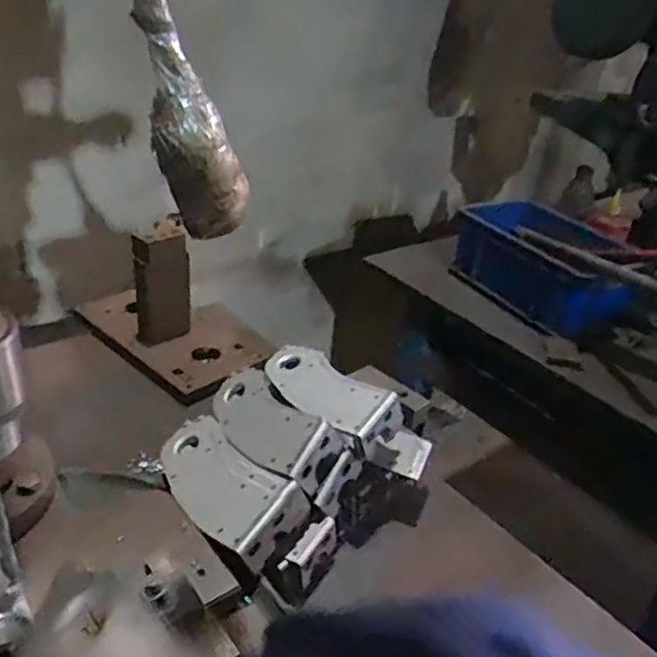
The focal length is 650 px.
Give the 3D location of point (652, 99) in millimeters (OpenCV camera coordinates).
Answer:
(652, -461, 1317)

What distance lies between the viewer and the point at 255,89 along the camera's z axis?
1.523 m

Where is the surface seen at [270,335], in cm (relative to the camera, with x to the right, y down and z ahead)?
(-14.4, 1.6, 162.3)

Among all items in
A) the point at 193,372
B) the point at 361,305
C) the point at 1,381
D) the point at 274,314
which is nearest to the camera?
the point at 1,381

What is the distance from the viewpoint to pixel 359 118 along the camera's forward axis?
1586 millimetres

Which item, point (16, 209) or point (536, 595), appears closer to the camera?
point (536, 595)

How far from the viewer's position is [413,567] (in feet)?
2.147

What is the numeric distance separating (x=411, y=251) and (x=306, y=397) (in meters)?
0.576

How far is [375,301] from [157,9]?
5.706ft

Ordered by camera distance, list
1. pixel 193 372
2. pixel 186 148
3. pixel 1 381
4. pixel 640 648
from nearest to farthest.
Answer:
pixel 1 381
pixel 186 148
pixel 640 648
pixel 193 372

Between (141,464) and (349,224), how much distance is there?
43.18 inches

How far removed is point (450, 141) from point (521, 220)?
0.566 meters

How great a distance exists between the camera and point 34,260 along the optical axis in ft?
4.101

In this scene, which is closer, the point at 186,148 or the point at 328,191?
the point at 186,148

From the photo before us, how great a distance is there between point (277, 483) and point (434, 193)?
1.357 m

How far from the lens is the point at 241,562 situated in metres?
0.542

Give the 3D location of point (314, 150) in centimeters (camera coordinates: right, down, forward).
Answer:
(-3.3, -43.4, 159.4)

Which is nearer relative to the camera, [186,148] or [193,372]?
[186,148]

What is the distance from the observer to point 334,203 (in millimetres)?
1669

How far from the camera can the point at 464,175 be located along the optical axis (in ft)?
7.488

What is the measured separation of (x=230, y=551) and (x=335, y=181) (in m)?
1.232

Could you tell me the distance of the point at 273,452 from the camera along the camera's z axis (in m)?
0.620

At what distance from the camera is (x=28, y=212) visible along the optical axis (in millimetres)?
1210
